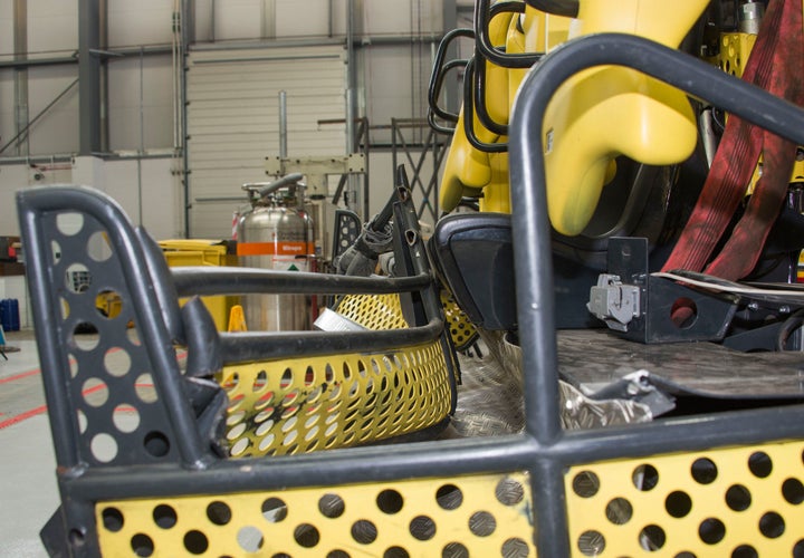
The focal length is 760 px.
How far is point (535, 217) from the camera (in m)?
1.083
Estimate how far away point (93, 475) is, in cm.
111.9
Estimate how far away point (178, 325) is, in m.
1.119
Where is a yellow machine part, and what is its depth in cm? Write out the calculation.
Location: (337, 392)
Opposite edges: (228, 421), (447, 361)
Apparent size = sqrt((447 - 228)^2 + (421 - 361)^2) = 227 px
True size: about 46.4 cm
Distance = focal length * true size / apparent size = 760 * 46.4 / 227 = 155.3 cm
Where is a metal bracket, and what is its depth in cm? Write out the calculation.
Location: (656, 300)
Opposite edges: (601, 277), (726, 330)
Apparent size = sqrt((726 - 601)^2 + (330 - 277)^2) = 136 px
True size: about 28.1 cm
Distance = focal length * true size / apparent size = 760 * 28.1 / 136 = 157.0 cm
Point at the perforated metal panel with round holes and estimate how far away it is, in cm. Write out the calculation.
Location: (103, 349)
Opposite edges: (65, 211), (132, 461)
Apparent size = sqrt((132 - 65)^2 + (461 - 211)^2) = 259 px
True size: about 38.3 cm
Distance = focal length * true size / apparent size = 760 * 38.3 / 259 = 112.4 cm
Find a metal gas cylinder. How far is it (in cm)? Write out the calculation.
Location: (275, 251)
Opposite edges: (274, 182), (277, 330)
Apparent size = sqrt((277 - 274)^2 + (330 - 182)^2) = 148 px
True size: about 95.4 cm
Distance = focal length * true size / apparent size = 760 * 95.4 / 148 = 489.9 cm
